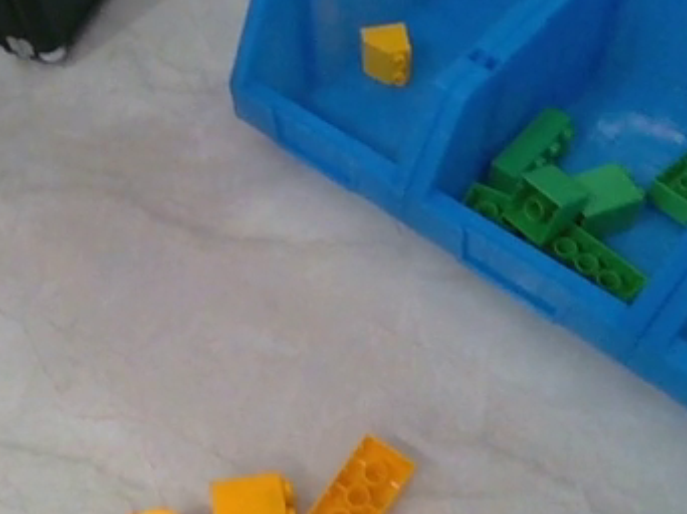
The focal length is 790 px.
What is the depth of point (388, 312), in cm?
49.6
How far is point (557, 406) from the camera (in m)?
0.450
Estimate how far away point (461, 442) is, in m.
0.447
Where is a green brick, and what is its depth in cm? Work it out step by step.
Pixel: (617, 199)
Opposite edges: (607, 166), (615, 231)
Size in the image = sqrt((615 - 607)**2 + (231 - 166)**2) = 65 px
Real size ~ 4.1 cm
Depth = focal length * real size / size in the image = 790 * 4.1 / 65 = 49.8 cm
